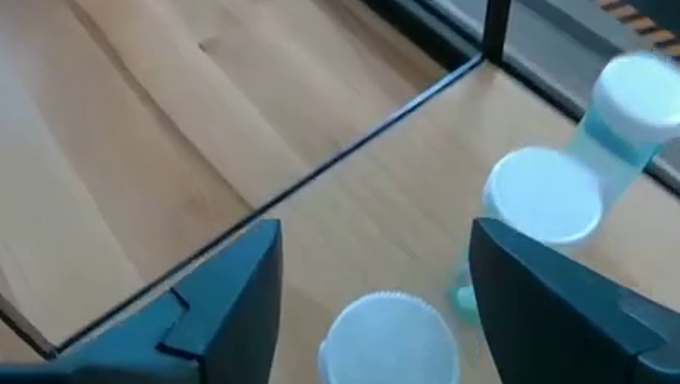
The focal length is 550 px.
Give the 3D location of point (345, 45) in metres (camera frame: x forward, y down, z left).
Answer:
(0.307, -0.083, -0.003)

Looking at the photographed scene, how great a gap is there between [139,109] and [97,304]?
10.2cm

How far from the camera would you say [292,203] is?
199mm

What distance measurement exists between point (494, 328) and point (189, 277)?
0.053 m

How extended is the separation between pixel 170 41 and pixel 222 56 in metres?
0.033

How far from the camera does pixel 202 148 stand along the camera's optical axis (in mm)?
264

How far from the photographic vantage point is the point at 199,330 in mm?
65

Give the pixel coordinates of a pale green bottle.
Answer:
(387, 364)

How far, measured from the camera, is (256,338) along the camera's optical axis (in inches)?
3.25

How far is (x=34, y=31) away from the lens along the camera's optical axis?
305mm

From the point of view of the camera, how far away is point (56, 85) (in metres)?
0.283

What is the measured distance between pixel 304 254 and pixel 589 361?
0.127m

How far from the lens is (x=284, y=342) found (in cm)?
17.2

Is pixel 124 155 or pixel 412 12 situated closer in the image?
pixel 124 155

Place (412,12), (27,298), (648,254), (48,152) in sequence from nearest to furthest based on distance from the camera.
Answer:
(648,254) < (27,298) < (48,152) < (412,12)

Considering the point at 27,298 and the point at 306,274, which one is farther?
the point at 27,298

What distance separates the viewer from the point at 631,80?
152mm

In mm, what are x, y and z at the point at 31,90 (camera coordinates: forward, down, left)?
(281, -52, 160)
